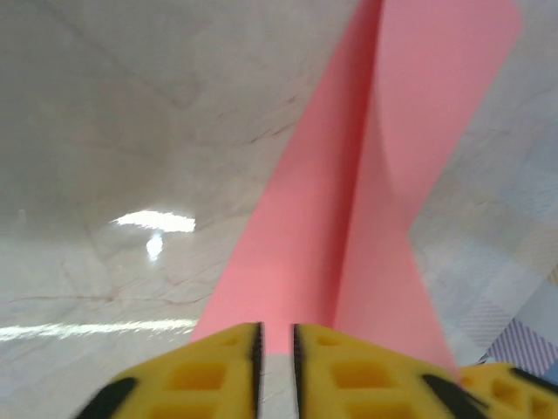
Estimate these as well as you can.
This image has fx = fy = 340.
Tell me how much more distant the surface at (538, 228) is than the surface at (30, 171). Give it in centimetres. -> Approximately 29.0 cm
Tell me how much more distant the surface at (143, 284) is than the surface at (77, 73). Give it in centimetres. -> Approximately 4.0 cm
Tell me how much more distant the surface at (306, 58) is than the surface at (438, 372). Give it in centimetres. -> Approximately 4.5 cm
